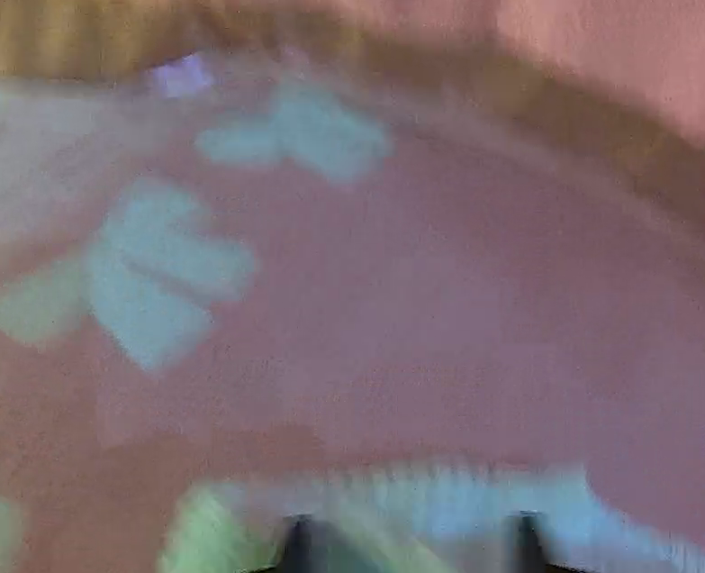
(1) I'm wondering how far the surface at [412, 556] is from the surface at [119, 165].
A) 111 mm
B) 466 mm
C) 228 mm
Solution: C)
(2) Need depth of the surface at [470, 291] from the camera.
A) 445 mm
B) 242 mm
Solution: B)
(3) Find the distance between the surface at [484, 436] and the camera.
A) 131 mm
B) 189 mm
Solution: B)
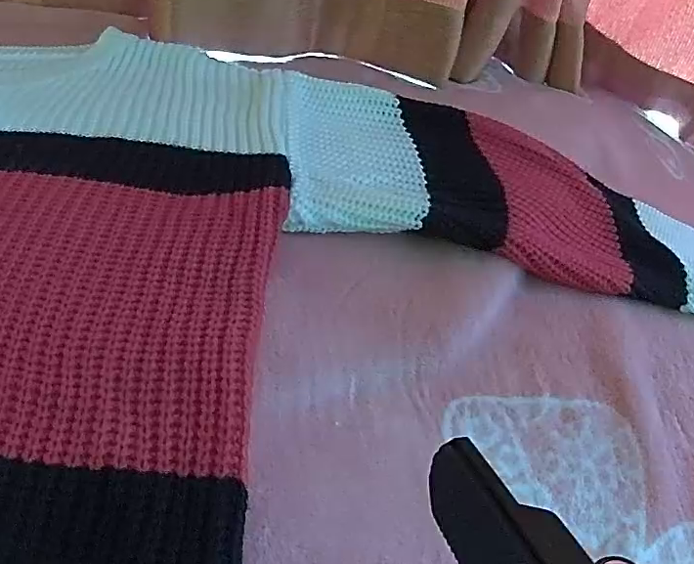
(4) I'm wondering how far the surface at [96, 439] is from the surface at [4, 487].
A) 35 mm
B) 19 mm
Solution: A)
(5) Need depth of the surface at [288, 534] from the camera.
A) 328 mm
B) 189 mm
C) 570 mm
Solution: B)
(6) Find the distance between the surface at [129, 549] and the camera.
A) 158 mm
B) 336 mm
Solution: A)
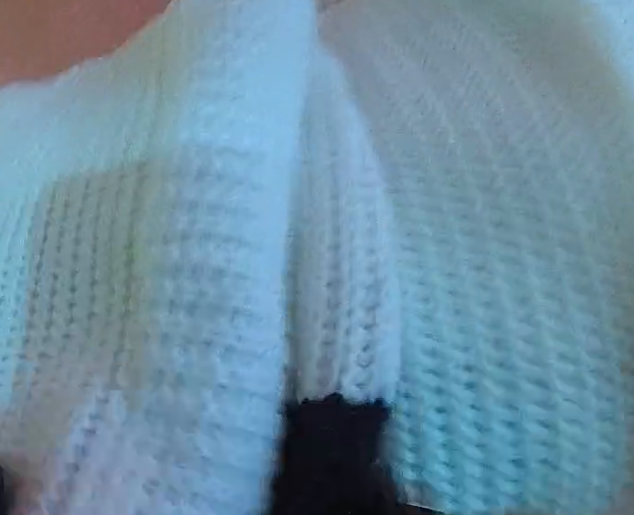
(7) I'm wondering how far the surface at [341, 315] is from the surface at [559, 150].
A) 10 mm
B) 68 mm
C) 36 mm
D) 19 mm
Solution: B)
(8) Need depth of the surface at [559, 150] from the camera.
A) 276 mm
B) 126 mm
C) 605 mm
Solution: B)
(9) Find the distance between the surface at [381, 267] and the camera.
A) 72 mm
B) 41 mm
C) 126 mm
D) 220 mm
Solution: C)
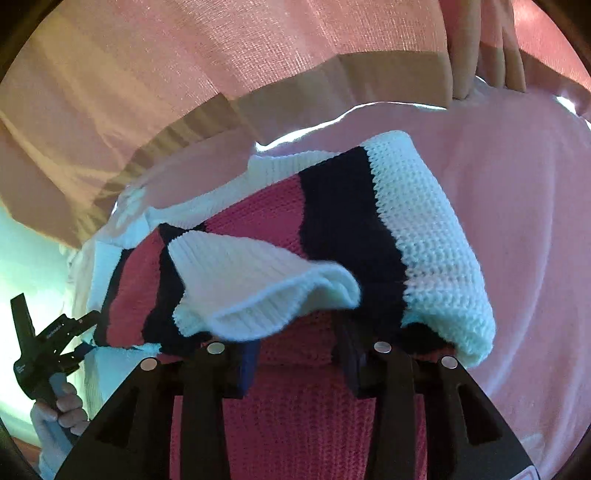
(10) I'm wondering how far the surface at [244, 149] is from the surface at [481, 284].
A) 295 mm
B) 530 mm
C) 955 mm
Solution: A)
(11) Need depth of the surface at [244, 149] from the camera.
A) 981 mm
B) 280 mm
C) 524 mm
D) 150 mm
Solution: B)
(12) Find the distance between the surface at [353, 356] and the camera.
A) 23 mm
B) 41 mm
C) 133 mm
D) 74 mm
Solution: D)
